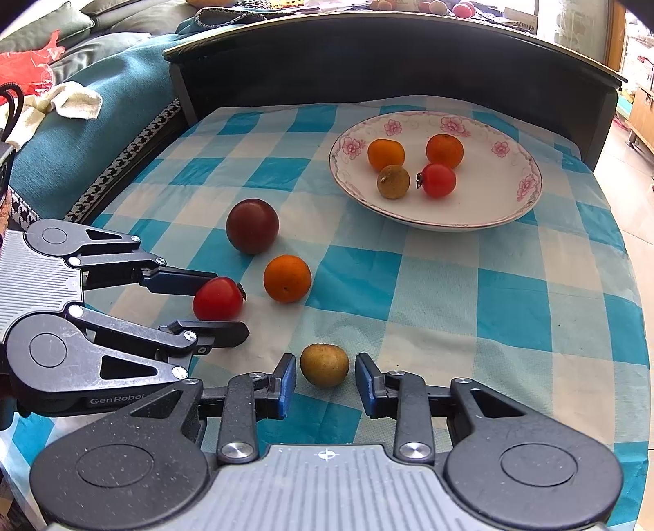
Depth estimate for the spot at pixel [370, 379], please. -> 10.8cm.
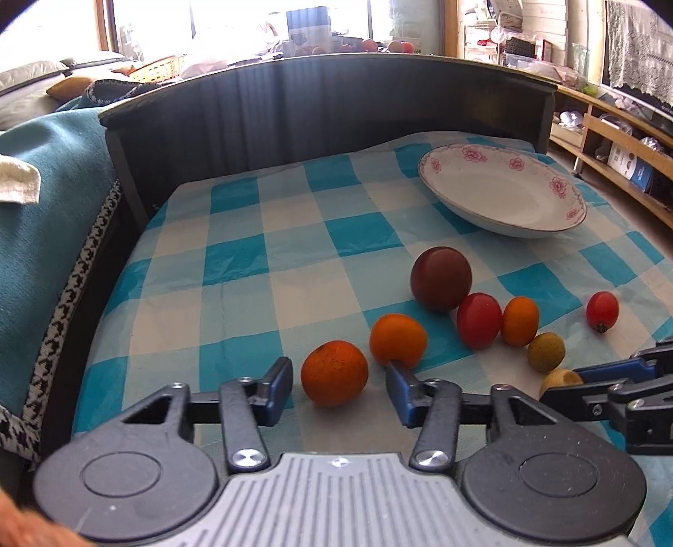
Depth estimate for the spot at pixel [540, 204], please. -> 28.5cm.
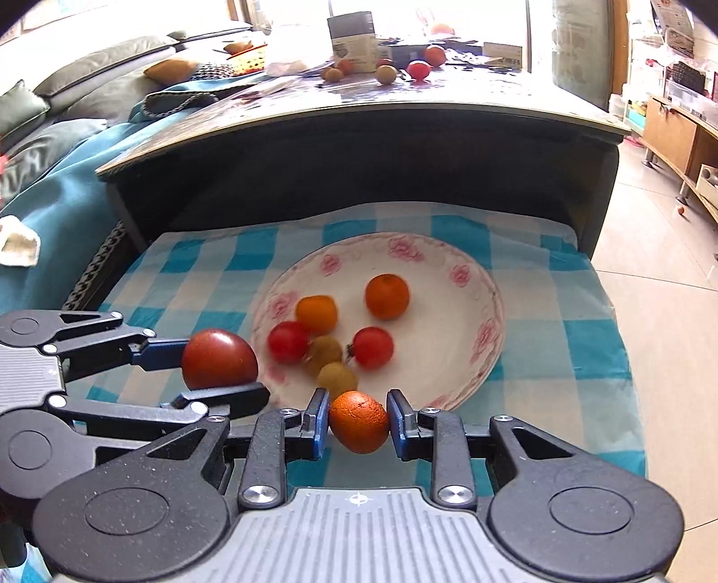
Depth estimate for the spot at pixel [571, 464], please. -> 5.8cm.
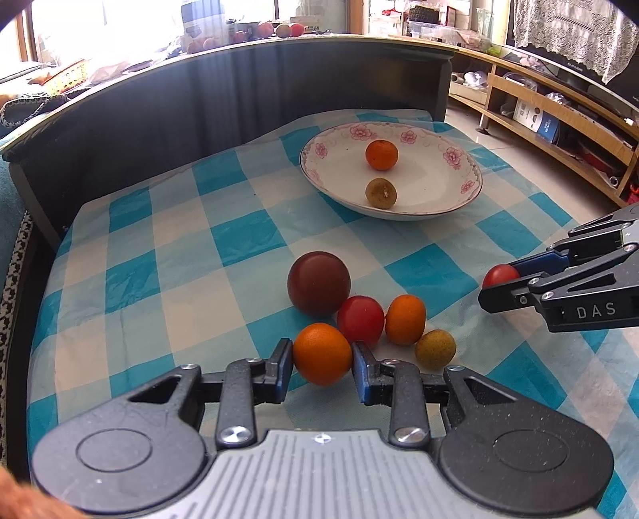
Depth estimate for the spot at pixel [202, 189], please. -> 30.2cm.
